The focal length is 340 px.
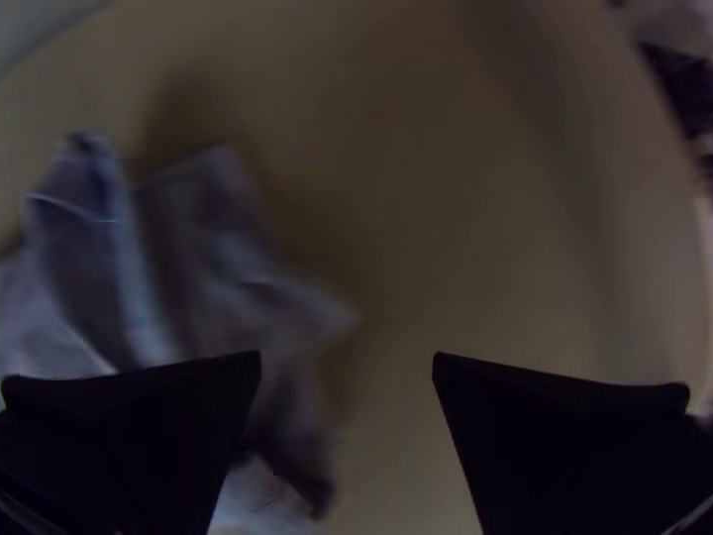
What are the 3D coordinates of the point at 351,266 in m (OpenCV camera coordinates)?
(-0.003, -0.001, 0.211)

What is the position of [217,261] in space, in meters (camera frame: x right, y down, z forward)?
(-0.082, -0.004, 0.191)

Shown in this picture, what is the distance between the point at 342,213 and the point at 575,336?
22.4 centimetres

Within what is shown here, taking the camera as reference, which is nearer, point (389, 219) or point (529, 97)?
point (389, 219)

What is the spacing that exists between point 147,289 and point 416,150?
19.9 cm

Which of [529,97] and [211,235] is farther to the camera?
[529,97]

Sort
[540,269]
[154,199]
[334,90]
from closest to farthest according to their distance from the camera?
[154,199] → [334,90] → [540,269]

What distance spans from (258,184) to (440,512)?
0.919 feet

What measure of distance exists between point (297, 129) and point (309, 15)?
0.358ft

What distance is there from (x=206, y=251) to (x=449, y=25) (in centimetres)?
27.3

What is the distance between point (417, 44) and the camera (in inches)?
9.12

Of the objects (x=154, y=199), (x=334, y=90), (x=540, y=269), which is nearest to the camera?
(x=154, y=199)

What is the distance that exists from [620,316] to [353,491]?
295 millimetres

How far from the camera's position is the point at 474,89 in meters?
0.24

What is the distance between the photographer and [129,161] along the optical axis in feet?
0.60

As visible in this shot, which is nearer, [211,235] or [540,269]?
[211,235]

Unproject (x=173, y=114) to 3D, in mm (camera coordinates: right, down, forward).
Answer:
(-122, -104, 190)

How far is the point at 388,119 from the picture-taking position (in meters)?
0.22

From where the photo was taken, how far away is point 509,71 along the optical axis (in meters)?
0.25

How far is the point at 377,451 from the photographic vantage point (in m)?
0.21

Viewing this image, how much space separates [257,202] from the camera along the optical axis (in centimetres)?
19.9

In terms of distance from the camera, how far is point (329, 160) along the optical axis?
0.21 metres

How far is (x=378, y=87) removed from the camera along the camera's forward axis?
0.22 meters
